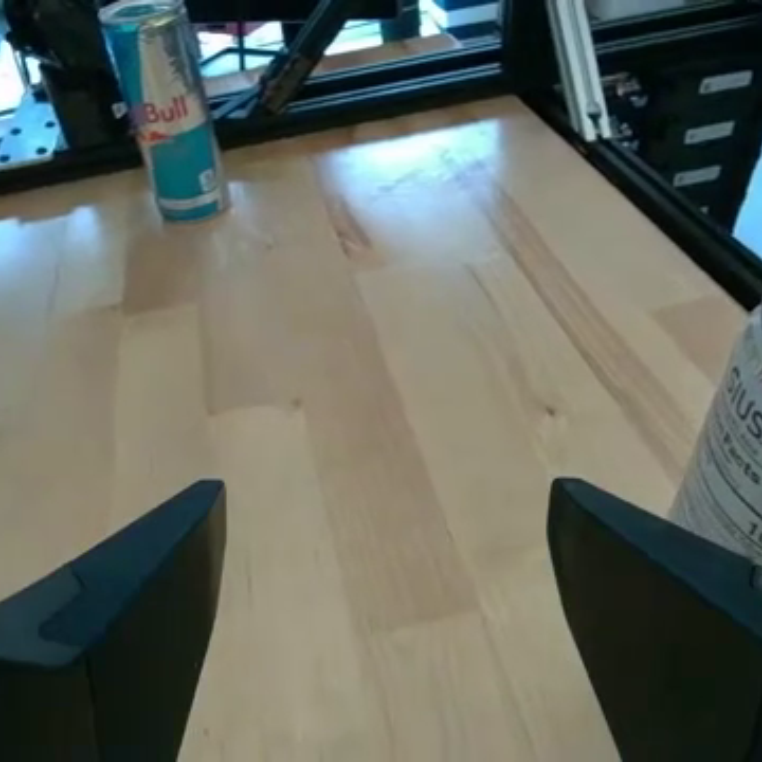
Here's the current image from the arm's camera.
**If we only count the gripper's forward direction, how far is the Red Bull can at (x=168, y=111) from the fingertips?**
Estimated 36.4 centimetres.

